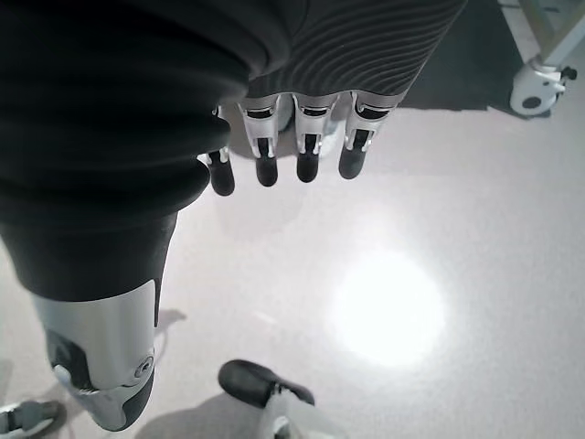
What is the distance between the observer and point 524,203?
638 millimetres

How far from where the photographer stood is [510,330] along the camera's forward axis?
55.9 cm

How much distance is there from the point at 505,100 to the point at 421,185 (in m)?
0.341

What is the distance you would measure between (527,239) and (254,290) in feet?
1.983

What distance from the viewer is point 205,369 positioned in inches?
22.51

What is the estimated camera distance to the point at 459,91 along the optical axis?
0.735 metres

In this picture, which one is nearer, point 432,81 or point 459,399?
point 459,399

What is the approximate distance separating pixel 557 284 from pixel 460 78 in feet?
1.794

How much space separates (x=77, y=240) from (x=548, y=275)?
79.9 centimetres

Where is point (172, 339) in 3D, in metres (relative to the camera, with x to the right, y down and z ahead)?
(-0.241, 0.241, 0.589)

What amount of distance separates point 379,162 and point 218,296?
0.488 meters

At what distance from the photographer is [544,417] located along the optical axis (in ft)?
1.674

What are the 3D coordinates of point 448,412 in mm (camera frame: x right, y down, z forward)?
(298, 351, 528)

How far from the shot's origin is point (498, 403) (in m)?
0.524

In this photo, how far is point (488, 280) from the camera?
0.590m

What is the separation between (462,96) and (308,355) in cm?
74.0

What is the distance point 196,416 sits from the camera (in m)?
0.548

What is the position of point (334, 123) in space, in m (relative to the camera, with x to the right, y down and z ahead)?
(0.106, -0.231, 0.654)

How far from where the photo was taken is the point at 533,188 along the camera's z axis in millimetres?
648
